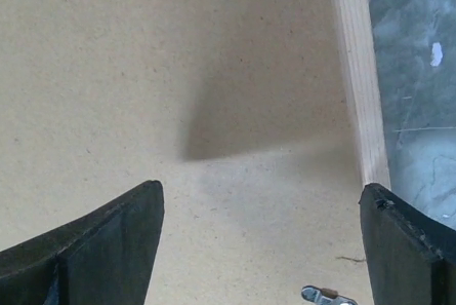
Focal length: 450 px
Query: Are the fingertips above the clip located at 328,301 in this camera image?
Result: Yes
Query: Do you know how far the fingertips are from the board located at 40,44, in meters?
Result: 0.108 meters
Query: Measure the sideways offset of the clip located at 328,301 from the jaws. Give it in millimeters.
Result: Right by 29 millimeters
